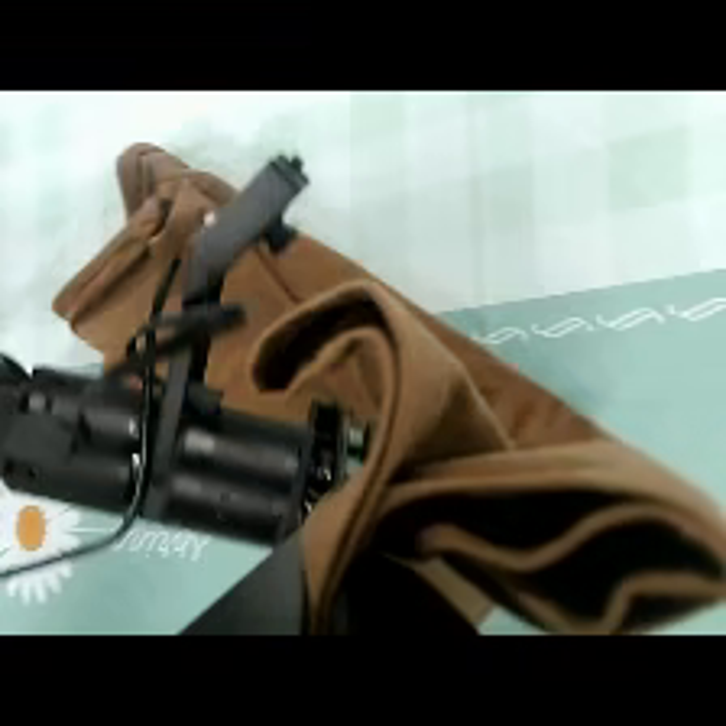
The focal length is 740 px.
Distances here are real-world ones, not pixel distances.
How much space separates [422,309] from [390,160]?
108mm

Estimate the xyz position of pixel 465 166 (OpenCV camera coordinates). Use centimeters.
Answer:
(9.2, -14.5, 45.5)

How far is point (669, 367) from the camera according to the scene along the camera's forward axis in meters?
0.38

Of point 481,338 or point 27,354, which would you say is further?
point 27,354

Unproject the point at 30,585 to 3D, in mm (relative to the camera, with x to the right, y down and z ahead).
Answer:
(-237, 152, 621)

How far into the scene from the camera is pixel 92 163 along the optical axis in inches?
24.90

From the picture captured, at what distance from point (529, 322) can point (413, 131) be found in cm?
15.2

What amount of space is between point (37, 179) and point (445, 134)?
39.0 centimetres

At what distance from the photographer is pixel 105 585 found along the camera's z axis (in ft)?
1.89

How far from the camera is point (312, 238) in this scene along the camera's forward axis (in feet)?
1.65

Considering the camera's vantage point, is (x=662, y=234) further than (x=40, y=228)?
No

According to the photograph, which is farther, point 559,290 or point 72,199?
point 72,199

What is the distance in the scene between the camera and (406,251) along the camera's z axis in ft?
1.54

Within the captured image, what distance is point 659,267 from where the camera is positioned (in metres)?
0.39

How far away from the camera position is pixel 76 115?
64.9 cm

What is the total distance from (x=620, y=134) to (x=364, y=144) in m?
0.16

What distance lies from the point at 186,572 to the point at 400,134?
334mm

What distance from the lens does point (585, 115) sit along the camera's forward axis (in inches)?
16.51

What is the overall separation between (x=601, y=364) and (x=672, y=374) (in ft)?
0.12

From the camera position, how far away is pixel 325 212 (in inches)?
19.88

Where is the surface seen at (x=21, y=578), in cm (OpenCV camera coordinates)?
(-24.8, 14.8, 62.6)
